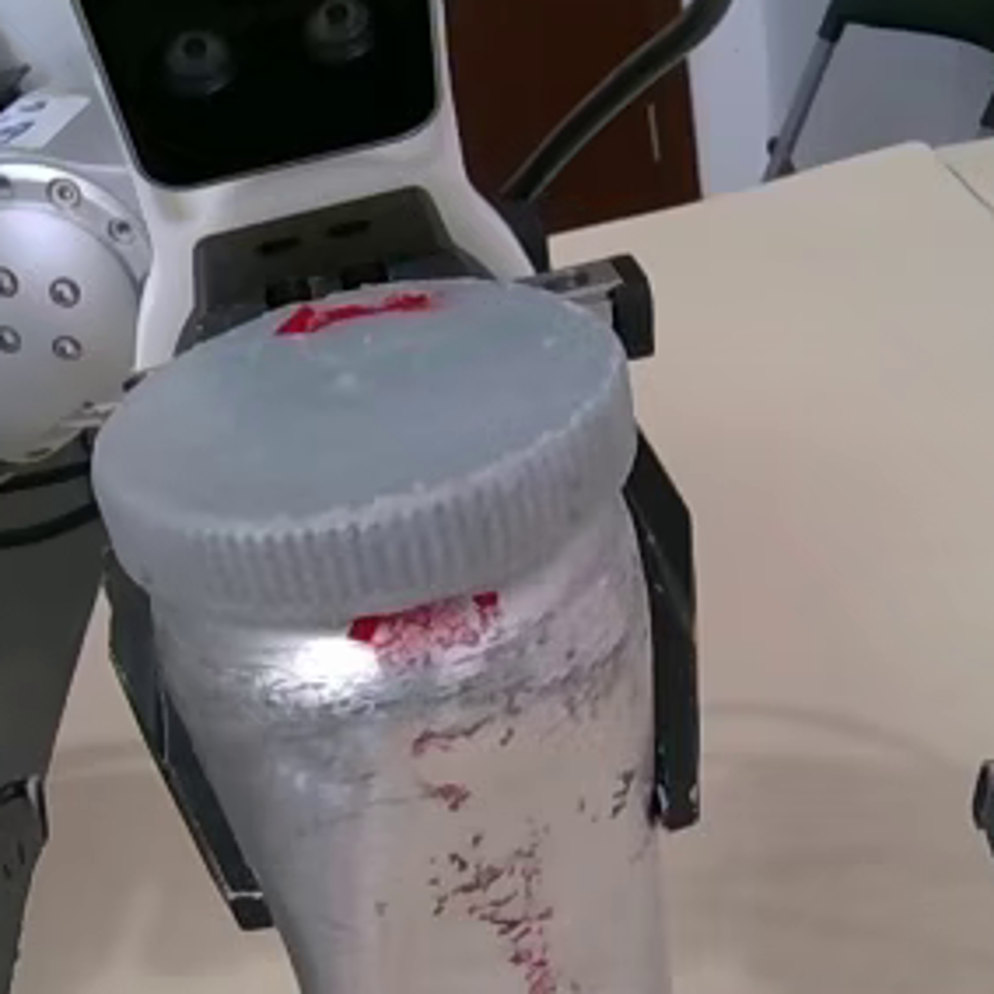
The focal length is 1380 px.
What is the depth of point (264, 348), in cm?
13.9
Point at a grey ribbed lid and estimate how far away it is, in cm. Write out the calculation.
Location: (278, 488)
Endpoints: (102, 514), (627, 393)
Size in the image = sqrt((627 - 102)**2 + (514 - 393)**2) = 539 px
Real size ~ 4.5 cm
Depth = focal length * real size / size in the image = 1380 * 4.5 / 539 = 11.5 cm
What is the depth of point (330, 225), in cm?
20.1
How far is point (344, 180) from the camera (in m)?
0.20
